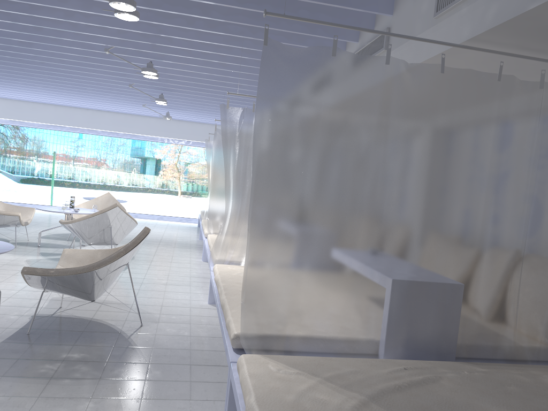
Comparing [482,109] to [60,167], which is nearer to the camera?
[482,109]

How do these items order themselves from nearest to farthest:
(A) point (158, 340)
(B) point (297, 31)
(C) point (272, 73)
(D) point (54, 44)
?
(C) point (272, 73) < (A) point (158, 340) < (B) point (297, 31) < (D) point (54, 44)

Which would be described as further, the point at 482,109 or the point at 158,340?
the point at 158,340

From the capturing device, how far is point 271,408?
166 cm

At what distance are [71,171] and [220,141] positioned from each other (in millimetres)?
7677

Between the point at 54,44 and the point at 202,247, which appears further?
the point at 202,247

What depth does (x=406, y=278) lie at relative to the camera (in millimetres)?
2417

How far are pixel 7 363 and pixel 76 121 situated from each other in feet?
30.3

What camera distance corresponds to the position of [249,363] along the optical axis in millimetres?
2043

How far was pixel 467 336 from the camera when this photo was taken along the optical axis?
2548 millimetres

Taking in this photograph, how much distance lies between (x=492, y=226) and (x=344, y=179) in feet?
2.76

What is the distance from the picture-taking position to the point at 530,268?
8.42 ft

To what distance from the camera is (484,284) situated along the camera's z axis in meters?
2.51

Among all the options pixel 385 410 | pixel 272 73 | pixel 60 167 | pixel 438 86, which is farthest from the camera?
pixel 60 167

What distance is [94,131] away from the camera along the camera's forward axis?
11165 millimetres

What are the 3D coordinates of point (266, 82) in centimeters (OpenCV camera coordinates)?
(-3, -58, 223)

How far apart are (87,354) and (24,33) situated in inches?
142

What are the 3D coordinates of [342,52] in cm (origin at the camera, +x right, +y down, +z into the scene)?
(33, -74, 230)

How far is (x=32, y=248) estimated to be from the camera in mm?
6249

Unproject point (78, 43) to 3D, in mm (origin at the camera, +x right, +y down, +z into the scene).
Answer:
(-2181, -1811, 5292)

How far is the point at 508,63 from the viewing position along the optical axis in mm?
2706

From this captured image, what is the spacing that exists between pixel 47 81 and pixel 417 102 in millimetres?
7242

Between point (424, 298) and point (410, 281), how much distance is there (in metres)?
0.13
